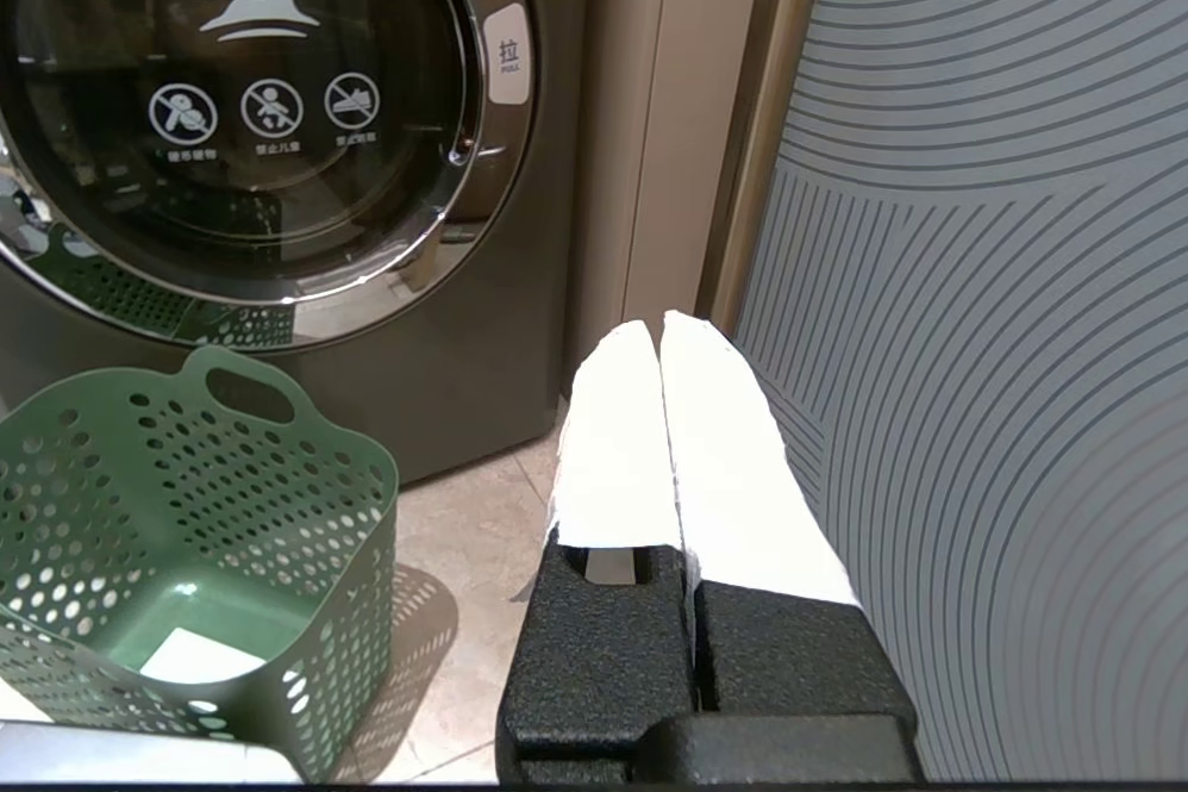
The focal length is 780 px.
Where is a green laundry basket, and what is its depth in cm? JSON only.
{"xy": [150, 537], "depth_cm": 90.2}
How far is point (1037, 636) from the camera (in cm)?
49.0
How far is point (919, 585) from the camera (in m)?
0.572
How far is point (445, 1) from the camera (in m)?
0.747
